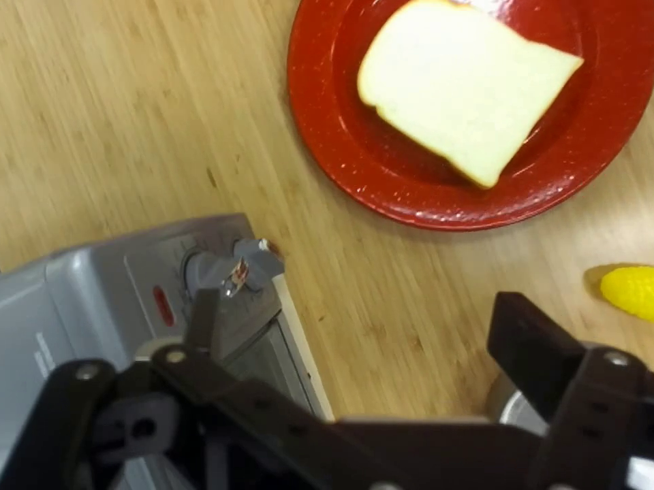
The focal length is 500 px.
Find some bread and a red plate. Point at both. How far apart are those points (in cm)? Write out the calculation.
Bread: pixel (461, 82), depth ≈ 37.0 cm
Red plate: pixel (404, 182), depth ≈ 40.3 cm
Offset across the image ≈ 7.7 cm
Depth offset = 40.3 - 37.0 = 3.3 cm
Straight-line distance = √(offset across the image² + depth offset²) = √(7.7² + 3.3²) = 8.4 cm
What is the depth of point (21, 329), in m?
0.211
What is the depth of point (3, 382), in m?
0.214
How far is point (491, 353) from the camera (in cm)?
16.1
